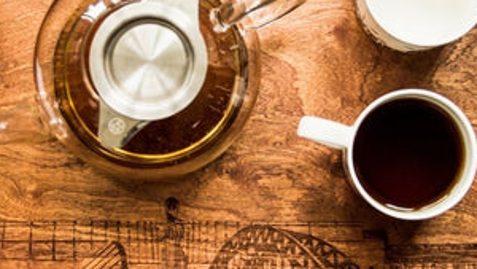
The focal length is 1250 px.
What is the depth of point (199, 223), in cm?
82.7
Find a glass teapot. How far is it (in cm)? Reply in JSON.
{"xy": [147, 66], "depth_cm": 73.6}
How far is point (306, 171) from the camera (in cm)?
82.7
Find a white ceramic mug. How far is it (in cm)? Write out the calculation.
Pixel: (404, 152)
Endpoints: (298, 128), (476, 169)
Size in pixels = √((476 - 298)² + (169 - 128)²) = 183 px
Actual size ≈ 11.7 cm
Distance = focal length × actual size / size in pixels = 1250 × 11.7 / 183 = 79.9 cm
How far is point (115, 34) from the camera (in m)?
0.736
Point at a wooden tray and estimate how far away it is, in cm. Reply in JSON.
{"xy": [263, 199], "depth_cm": 82.7}
